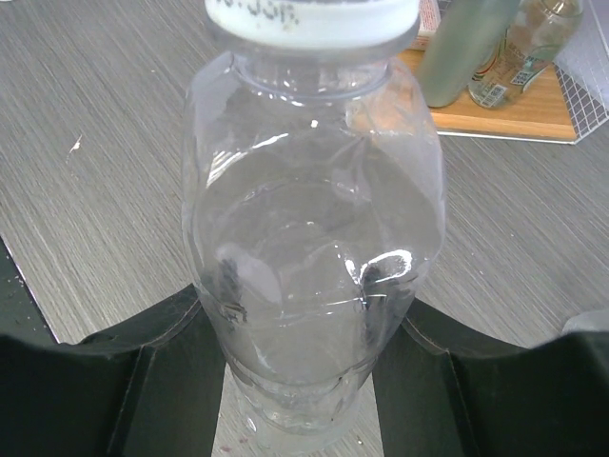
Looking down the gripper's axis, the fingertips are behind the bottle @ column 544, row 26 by 30.8 centimetres.
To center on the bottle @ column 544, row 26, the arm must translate right.
